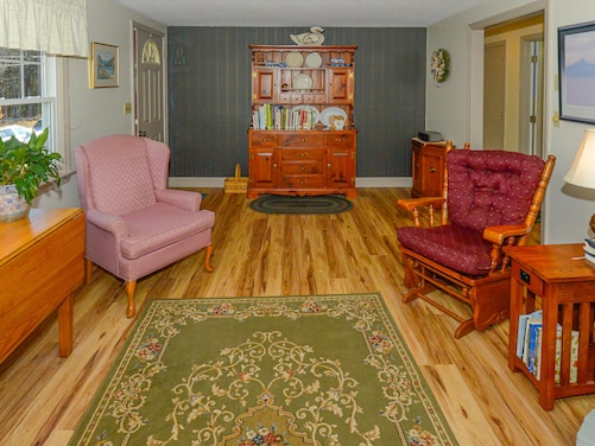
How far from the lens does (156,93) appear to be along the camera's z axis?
22.6 ft

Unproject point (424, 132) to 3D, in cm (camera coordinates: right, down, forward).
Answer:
(158, -113, 710)

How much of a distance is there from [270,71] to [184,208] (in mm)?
3637

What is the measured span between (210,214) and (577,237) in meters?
2.46

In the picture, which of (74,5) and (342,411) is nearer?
(342,411)

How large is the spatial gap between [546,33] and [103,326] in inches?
138

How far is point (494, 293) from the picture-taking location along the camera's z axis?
3167 mm

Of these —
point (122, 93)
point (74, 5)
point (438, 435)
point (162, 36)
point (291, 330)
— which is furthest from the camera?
point (162, 36)

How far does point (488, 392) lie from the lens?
2.54 metres

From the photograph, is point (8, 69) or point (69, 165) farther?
point (69, 165)

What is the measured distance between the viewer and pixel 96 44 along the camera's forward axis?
4.77 metres

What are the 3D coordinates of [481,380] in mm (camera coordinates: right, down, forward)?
(859, 734, 2651)

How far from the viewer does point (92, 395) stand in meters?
2.50

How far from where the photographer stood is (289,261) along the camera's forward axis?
178 inches

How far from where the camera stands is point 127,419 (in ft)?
7.57

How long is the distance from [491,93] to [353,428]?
6434mm

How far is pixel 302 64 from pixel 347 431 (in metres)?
5.85

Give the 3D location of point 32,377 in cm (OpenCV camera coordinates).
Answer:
(-124, 73, 266)

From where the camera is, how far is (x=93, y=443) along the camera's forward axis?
2.15m

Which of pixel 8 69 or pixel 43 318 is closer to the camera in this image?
pixel 43 318

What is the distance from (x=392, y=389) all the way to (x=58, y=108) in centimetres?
315

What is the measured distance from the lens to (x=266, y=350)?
9.64 feet

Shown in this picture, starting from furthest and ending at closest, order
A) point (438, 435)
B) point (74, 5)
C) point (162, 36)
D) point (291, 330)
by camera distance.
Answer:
point (162, 36) → point (74, 5) → point (291, 330) → point (438, 435)
